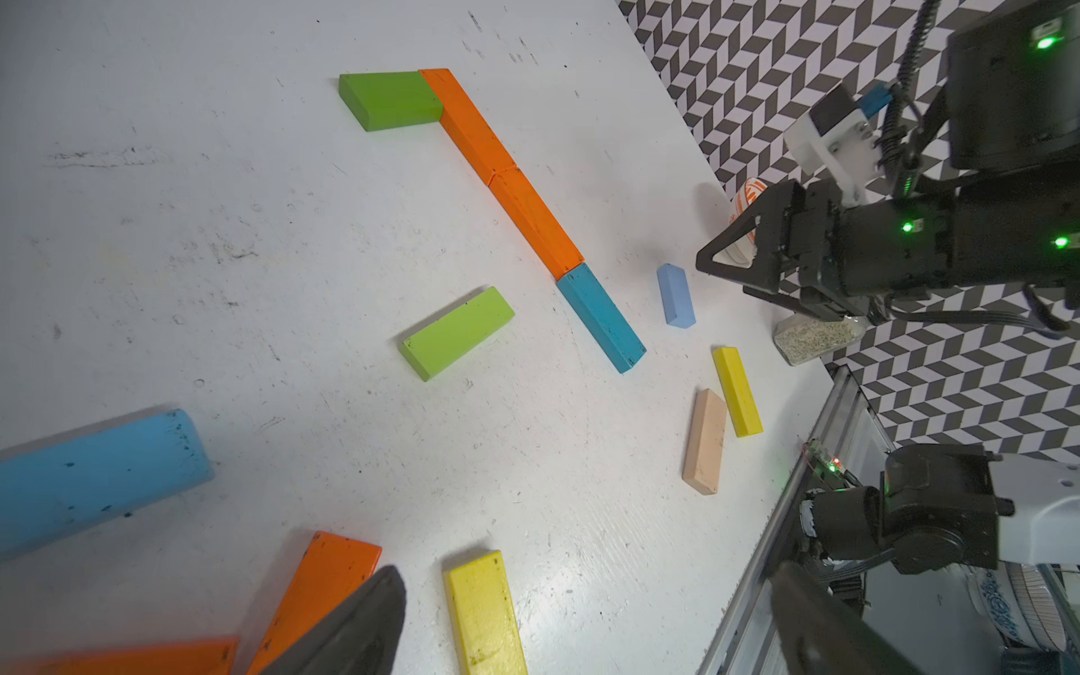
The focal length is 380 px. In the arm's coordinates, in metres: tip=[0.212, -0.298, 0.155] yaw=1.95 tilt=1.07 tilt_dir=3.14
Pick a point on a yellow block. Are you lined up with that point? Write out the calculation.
Yellow block: pixel (478, 589)
Spot straight below the gripper: (429, 572)
Error right in the image ≈ 0.023 m
Error up in the image ≈ -0.007 m
Image right, in the arm's axes = (cos(yaw), sin(yaw)) = (cos(1.95), sin(1.95)) = (-0.370, 0.929)
Image up, in the arm's axes = (-sin(yaw), cos(yaw)) = (-0.929, -0.370)
Move = error right · image right + error up · image up = 0.023 · (-0.370, 0.929) + (-0.007) · (-0.929, -0.370) = (-0.002, 0.024) m
Goal = tip + move = (0.212, -0.298) + (-0.002, 0.024) = (0.210, -0.274) m
Length of the move = √((-0.002)² + 0.024²) = 0.024 m
Lined up (within 0.02 m)? 0.024 ≥ 0.02, so no
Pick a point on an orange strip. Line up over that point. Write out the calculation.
Orange strip: pixel (467, 127)
Spot straight below the gripper: (429, 572)
Error right in the image ≈ -0.025 m (measured in the arm's xy plane; from this camera angle, the point appears right of the landing spot)
Error up in the image ≈ 0.290 m
Image right, in the arm's axes = (cos(yaw), sin(yaw)) = (cos(1.95), sin(1.95)) = (-0.370, 0.929)
Image up, in the arm's axes = (-sin(yaw), cos(yaw)) = (-0.929, -0.370)
Move = error right · image right + error up · image up = -0.025 · (-0.370, 0.929) + 0.290 · (-0.929, -0.370) = (-0.260, -0.131) m
Goal = tip + move = (0.212, -0.298) + (-0.260, -0.131) = (-0.048, -0.429) m
Length of the move = √((-0.260)² + (-0.131)²) = 0.291 m
Lined up before moving (within 0.02 m)? 0.291 ≥ 0.02, so no
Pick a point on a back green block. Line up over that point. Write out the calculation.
Back green block: pixel (388, 99)
Spot straight below the gripper: (429, 572)
Error right in the image ≈ -0.079 m
Error up in the image ≈ 0.275 m
Image right, in the arm's axes = (cos(yaw), sin(yaw)) = (cos(1.95), sin(1.95)) = (-0.370, 0.929)
Image up, in the arm's axes = (-sin(yaw), cos(yaw)) = (-0.929, -0.370)
Move = error right · image right + error up · image up = -0.079 · (-0.370, 0.929) + 0.275 · (-0.929, -0.370) = (-0.226, -0.175) m
Goal = tip + move = (0.212, -0.298) + (-0.226, -0.175) = (-0.014, -0.473) m
Length of the move = √((-0.226)² + (-0.175)²) = 0.286 m
Lined up before moving (within 0.02 m)? 0.286 ≥ 0.02, so no
